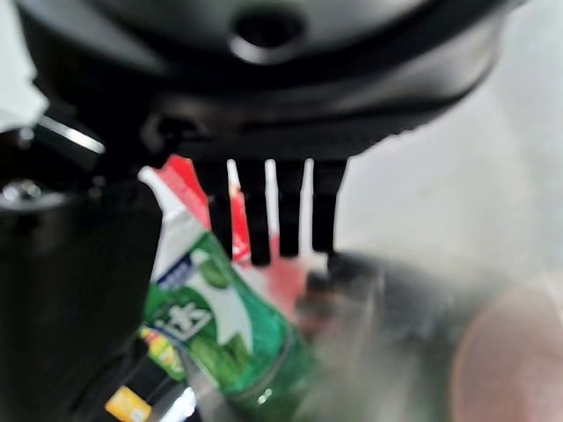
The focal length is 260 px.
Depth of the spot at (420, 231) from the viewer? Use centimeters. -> About 15 cm from the camera.
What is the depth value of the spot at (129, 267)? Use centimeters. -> Roughly 7 cm from the viewpoint.
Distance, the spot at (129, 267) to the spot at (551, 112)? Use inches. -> Just about 9 in.
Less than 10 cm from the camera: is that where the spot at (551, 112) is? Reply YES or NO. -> NO
